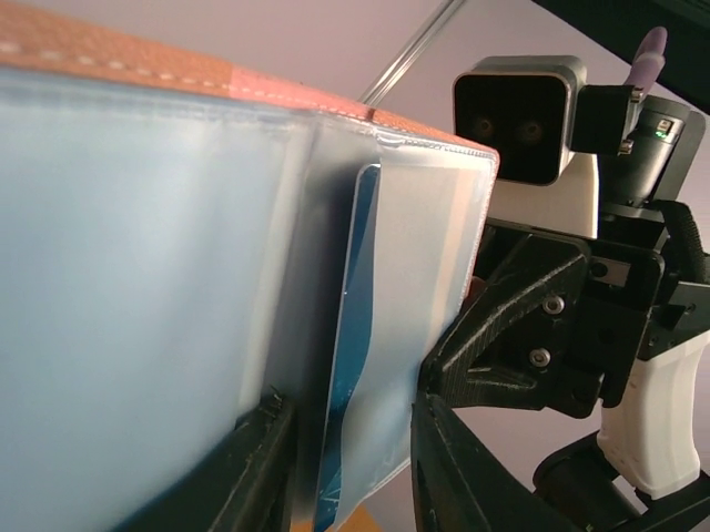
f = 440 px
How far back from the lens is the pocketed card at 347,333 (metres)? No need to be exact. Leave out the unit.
0.08
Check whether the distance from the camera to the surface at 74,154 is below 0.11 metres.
Yes.
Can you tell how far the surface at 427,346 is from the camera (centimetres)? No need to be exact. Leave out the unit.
12
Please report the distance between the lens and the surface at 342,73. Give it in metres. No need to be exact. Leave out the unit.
0.84
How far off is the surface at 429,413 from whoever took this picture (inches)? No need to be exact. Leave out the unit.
3
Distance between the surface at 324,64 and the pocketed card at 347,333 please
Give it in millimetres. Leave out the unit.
808
